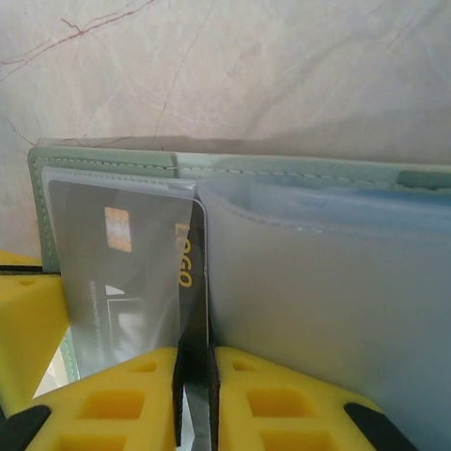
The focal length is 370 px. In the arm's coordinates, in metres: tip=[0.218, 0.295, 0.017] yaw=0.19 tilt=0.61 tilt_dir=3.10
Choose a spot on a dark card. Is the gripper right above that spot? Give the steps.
Dark card: pixel (142, 282)
Where the gripper would land: (194, 366)
Offset right in the picture ≈ -0.017 m
Offset up in the picture ≈ 0.019 m
Picture right, in the arm's axes = (cos(yaw), sin(yaw)) = (cos(0.19), sin(0.19)) = (0.982, 0.189)
Picture up, in the arm's axes = (-sin(yaw), cos(yaw)) = (-0.189, 0.982)
Move = offset right × picture right + offset up × picture up = -0.017 × (0.982, 0.189) + 0.019 × (-0.189, 0.982) = (-0.020, 0.015) m
New position = tip + move = (0.218, 0.295) + (-0.020, 0.015) = (0.198, 0.310) m
Length of the move = √((-0.020)² + 0.015²) = 0.025 m
Lined up (within 0.02 m)? 0.025 ≥ 0.02, so no
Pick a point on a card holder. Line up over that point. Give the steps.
Card holder: pixel (126, 162)
Where the gripper would land: (194, 366)
Offset right in the picture ≈ -0.024 m
Offset up in the picture ≈ 0.049 m
Picture right, in the arm's axes = (cos(yaw), sin(yaw)) = (cos(0.19), sin(0.19)) = (0.982, 0.189)
Picture up, in the arm's axes = (-sin(yaw), cos(yaw)) = (-0.189, 0.982)
Move = offset right × picture right + offset up × picture up = -0.024 × (0.982, 0.189) + 0.049 × (-0.189, 0.982) = (-0.033, 0.044) m
New position = tip + move = (0.218, 0.295) + (-0.033, 0.044) = (0.185, 0.339) m
Length of the move = √((-0.033)² + 0.044²) = 0.055 m
Lined up before the move (within 0.02 m)? 0.055 ≥ 0.02, so no
